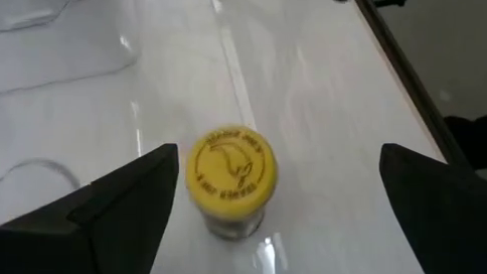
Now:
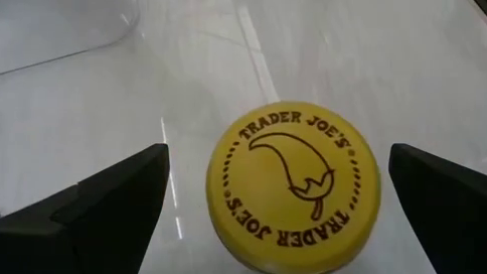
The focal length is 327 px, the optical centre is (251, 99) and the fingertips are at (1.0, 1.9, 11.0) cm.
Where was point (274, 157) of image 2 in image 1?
[223, 155]
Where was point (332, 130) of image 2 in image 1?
[255, 143]
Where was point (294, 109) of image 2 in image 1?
[236, 129]
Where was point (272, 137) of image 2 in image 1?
[223, 144]
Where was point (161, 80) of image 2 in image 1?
[153, 100]
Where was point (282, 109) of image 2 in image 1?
[230, 129]
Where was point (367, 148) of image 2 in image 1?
[272, 153]
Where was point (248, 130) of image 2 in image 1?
[211, 140]
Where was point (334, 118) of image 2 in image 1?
[257, 136]
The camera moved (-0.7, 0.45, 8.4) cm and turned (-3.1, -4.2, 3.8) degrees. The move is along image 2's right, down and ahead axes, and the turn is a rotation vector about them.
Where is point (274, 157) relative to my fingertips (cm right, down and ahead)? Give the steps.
Match in image 1: (223, 155)
Lens distortion: small
Corrected for the turn = (223, 155) rotated by (3.1, 4.2, -3.8) degrees = (250, 138)
Shift in x = 250 − 274 = -24 px
Pixels from centre = 250 − 251 = -1 px
Depth = (focal length × move right − pixels from centre × move ahead) / shift = (327 × (-0.7) − (-1) × 8.4) / (-24) = (-228.9 − (-8.4)) / (-24) = -220.5 / (-24) = 9.2 cm
Right of the camera = (x − centre x) × depth / focal length = (274 − 251) × 9.2 / 327 = 0.6 cm
Down from the camera = (y − centre y) × depth / focal length = (157 − 99) × 9.2 / 327 = 1.6 cm
From the fingertips = (right, down, depth) − fingertips = (0.6, 1.6, 9.2) − (1.0, 1.9, 11.0) = (-0.4, -0.3, -1.8) cm
Between the fingers? yes
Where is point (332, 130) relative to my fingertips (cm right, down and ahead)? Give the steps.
Match in image 1: (255, 143)
Lens distortion: small
Corrected for the turn = (255, 143) rotated by (3.1, 4.2, -3.8) degrees = (281, 124)
Shift in x = 281 − 332 = -51 px
Pixels from centre = 281 − 251 = 30 px
Depth = (focal length × move right − pixels from centre × move ahead) / shift = (327 × (-0.7) − 30 × 8.4) / (-51) = (-228.9 − 252) / (-51) = -480.9 / (-51) = 9.4 cm
Right of the camera = (x − centre x) × depth / focal length = (332 − 251) × 9.4 / 327 = 2.3 cm
Down from the camera = (y − centre y) × depth / focal length = (130 − 99) × 9.4 / 327 = 0.9 cm
From the fingertips = (right, down, depth) − fingertips = (2.3, 0.9, 9.4) − (1.0, 1.9, 11.0) = (1.3, -1.0, -1.6) cm
Between the fingers? maybe
